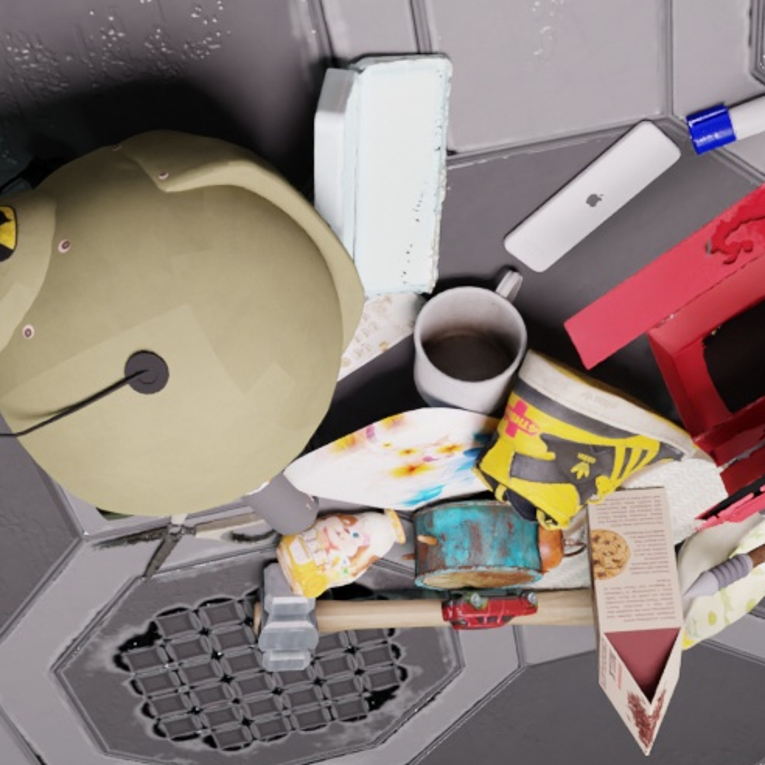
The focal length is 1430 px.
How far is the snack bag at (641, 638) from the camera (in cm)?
122.4
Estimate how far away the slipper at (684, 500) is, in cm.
132.7
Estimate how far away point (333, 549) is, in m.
1.224
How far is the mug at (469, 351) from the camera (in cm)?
110.1
